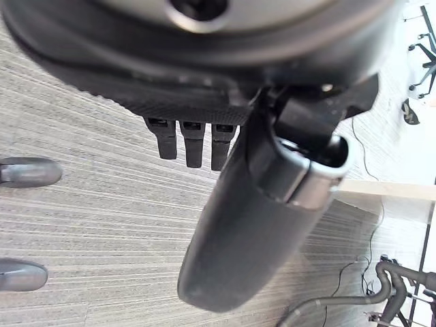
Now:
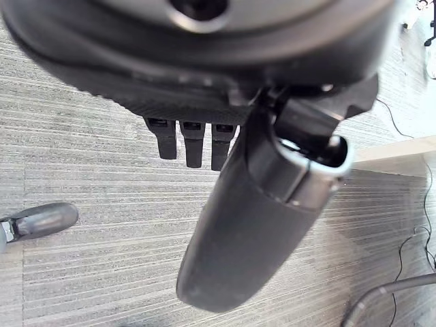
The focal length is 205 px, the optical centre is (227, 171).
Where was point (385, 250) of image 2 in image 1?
[329, 269]
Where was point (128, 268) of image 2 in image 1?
[97, 236]
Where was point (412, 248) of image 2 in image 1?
[351, 272]
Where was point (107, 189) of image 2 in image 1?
[95, 157]
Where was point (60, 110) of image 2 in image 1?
hidden
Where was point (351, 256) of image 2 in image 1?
[299, 268]
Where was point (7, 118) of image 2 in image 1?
[12, 63]
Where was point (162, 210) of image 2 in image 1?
[143, 190]
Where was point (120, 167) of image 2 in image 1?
[114, 139]
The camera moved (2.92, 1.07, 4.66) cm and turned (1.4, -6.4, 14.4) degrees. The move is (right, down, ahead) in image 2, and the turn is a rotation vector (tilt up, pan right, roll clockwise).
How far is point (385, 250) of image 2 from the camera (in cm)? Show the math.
Same point in image 1: (329, 269)
Lens distortion: small
Corrected for the turn = (329, 269) rotated by (-1.4, 6.4, -14.4) degrees = (385, 249)
Disparity in y = 249 − 250 = -1 px, too small to triangulate
Depth ≈ 111.1 cm
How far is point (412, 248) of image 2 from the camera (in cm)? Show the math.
Same point in image 1: (351, 272)
Lens distortion: small
Corrected for the turn = (351, 272) rotated by (-1.4, 6.4, -14.4) degrees = (411, 247)
Disparity in x = 411 − 412 = -1 px, too small to triangulate
Depth ≈ 124.8 cm
